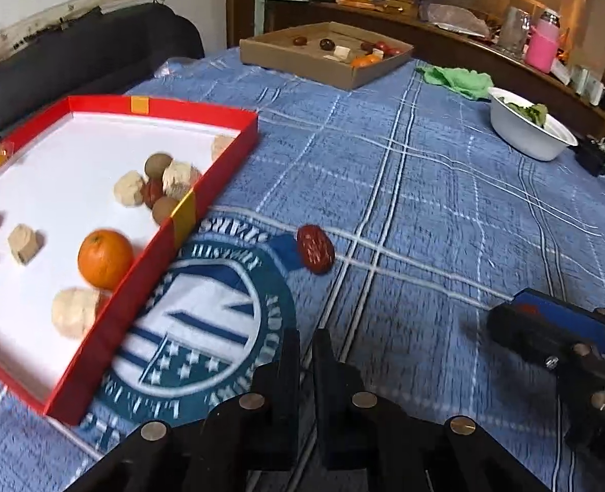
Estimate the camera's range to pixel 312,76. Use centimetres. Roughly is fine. 40 centimetres from the camera.
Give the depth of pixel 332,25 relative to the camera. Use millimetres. It's about 586 millimetres away.
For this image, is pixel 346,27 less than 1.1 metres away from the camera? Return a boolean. True
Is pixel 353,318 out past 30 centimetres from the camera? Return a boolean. False
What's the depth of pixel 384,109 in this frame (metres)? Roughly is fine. That's 0.35 metres.
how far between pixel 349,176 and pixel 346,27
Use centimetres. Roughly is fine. It's about 55 centimetres.
